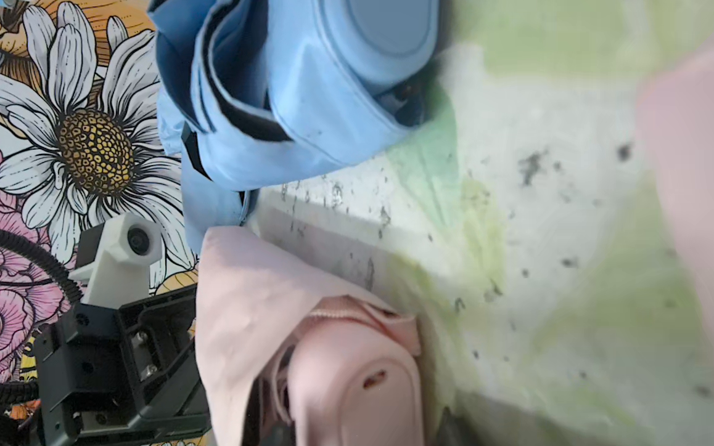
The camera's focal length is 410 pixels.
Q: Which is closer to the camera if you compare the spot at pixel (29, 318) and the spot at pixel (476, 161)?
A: spot at pixel (476, 161)
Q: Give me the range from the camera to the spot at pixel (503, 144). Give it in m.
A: 0.079
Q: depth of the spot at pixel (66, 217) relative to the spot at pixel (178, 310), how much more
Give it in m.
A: 0.266
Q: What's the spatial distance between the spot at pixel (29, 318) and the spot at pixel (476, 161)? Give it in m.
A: 0.614
